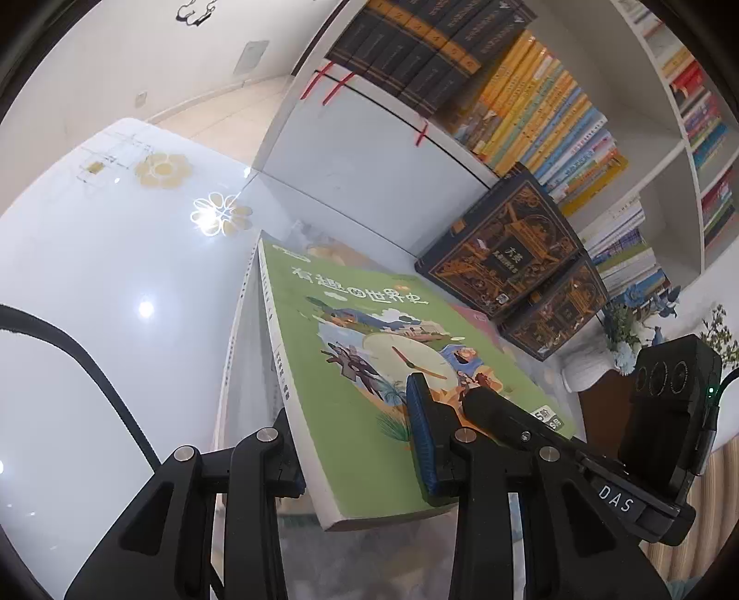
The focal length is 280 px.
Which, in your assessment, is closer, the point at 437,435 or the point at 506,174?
the point at 437,435

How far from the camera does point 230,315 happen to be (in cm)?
23.0

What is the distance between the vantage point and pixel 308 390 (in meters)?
0.095

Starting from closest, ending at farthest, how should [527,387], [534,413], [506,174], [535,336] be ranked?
[534,413]
[527,387]
[506,174]
[535,336]

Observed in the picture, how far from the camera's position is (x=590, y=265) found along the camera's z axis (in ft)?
1.322

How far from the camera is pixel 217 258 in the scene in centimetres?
25.1

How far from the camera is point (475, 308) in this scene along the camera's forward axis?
1.593 ft

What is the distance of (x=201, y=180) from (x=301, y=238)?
0.513 ft

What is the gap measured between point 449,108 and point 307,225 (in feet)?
0.856

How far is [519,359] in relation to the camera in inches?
19.90

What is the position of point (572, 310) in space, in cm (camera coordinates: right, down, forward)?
(42.4, 0.5, 47.4)

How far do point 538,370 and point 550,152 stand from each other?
0.451m

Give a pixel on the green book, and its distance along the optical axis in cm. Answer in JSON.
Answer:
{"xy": [370, 369], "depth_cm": 13.0}

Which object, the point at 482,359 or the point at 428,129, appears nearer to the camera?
the point at 482,359

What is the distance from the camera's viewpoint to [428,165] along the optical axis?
339mm

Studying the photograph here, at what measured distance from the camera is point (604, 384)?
608mm

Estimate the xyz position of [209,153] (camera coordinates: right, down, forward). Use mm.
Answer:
(-222, -221, 318)

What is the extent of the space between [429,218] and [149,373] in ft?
1.301
